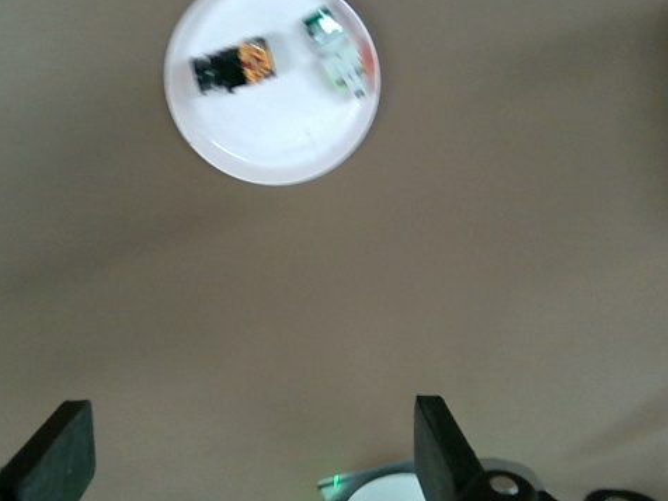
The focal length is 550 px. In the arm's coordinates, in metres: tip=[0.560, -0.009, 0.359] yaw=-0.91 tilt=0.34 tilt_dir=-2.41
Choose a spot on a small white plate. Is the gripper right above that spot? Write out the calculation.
Small white plate: pixel (285, 128)
Going straight down, the gripper lands at: (269, 106)
Error right in the image ≈ 0.014 m
Error up in the image ≈ -0.021 m
Image right, in the arm's axes = (cos(yaw), sin(yaw)) = (cos(-0.91), sin(-0.91)) = (0.614, -0.790)
Image up, in the arm's axes = (-sin(yaw), cos(yaw)) = (0.790, 0.614)
Move = error right × image right + error up × image up = 0.014 × (0.614, -0.790) + (-0.021) × (0.790, 0.614) = (-0.008, -0.024) m
New position = tip + move = (0.560, -0.009) + (-0.008, -0.024) = (0.552, -0.033) m
Distance to move = √((-0.008)² + (-0.024)²) = 0.025 m
Lined up (within 0.02 m)? 0.025 ≥ 0.02, so no
